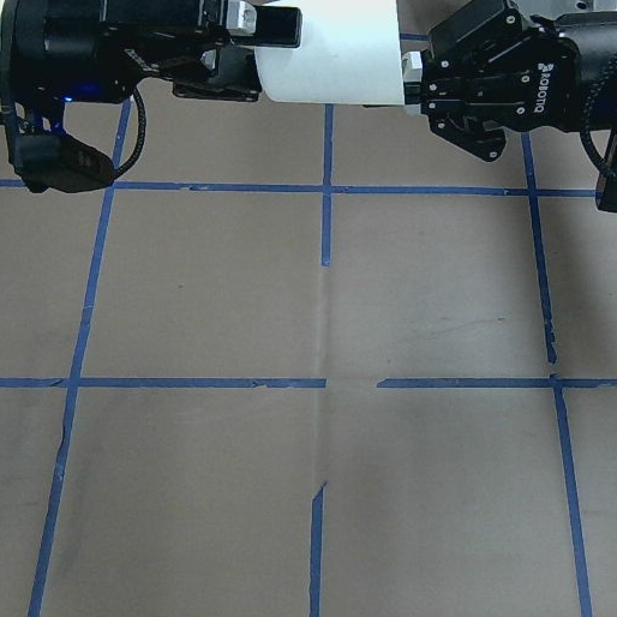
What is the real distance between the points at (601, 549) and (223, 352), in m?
0.418
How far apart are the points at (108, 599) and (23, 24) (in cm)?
50.5
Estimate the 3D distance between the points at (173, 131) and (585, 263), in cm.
50.7
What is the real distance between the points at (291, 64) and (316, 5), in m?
0.037
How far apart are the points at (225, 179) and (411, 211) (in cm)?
22.0
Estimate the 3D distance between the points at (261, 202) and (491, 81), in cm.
48.4
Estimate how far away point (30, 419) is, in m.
0.822
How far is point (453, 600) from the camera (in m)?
0.753
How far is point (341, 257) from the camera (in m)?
0.925
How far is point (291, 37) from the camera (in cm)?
47.2
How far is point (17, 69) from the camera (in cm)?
49.2
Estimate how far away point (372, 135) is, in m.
1.008
